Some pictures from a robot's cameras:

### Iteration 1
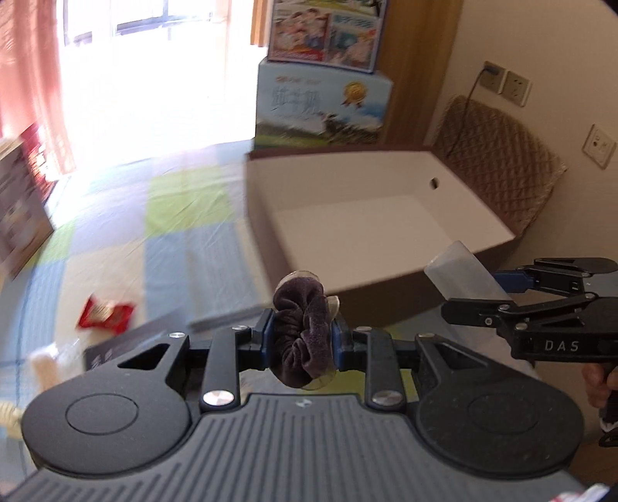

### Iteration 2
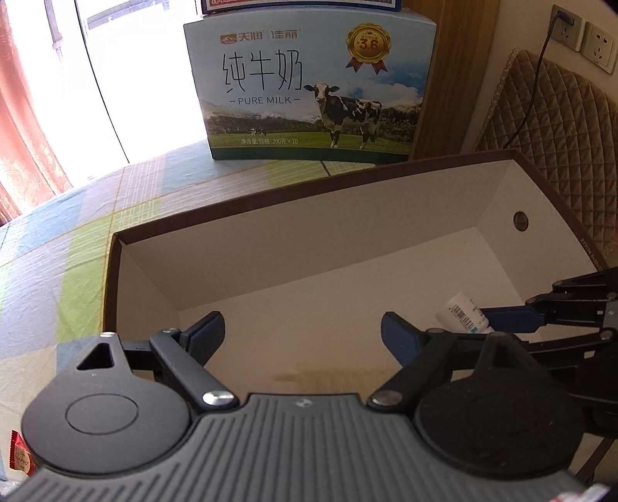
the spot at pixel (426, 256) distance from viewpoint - 11 in
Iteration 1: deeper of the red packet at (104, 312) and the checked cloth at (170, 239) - the checked cloth
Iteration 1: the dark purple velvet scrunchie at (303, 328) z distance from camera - 5 in
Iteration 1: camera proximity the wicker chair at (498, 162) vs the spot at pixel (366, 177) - the spot at pixel (366, 177)
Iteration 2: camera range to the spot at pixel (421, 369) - 3 in
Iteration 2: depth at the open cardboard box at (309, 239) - 9 in
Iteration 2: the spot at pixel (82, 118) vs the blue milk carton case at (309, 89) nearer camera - the blue milk carton case at (309, 89)
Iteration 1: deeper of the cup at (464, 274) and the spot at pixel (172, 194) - the spot at pixel (172, 194)
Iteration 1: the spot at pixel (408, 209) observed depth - 21 in
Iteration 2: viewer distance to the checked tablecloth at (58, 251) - 12 in
